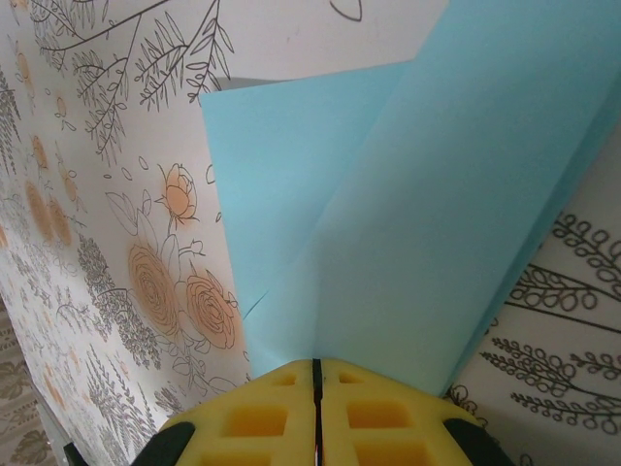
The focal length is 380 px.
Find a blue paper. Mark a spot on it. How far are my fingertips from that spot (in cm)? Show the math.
Where the fingertips would meet: at (318, 377), depth ≈ 9.3 cm
Blue paper: at (386, 272), depth ≈ 7.2 cm
Forward = object depth − fingertip depth = 7.2 − 9.3 = -2.1 cm
Right of the fingertips ≈ 1.3 cm
Down from the fingertips ≈ -2.8 cm
Straight-line distance = √(forward² + right² + down²) = √((-2.1)² + 1.3² + (-2.8)²) = 3.7 cm
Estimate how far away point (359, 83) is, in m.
0.07
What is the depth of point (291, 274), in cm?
9.1
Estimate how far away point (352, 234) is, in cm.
7.5
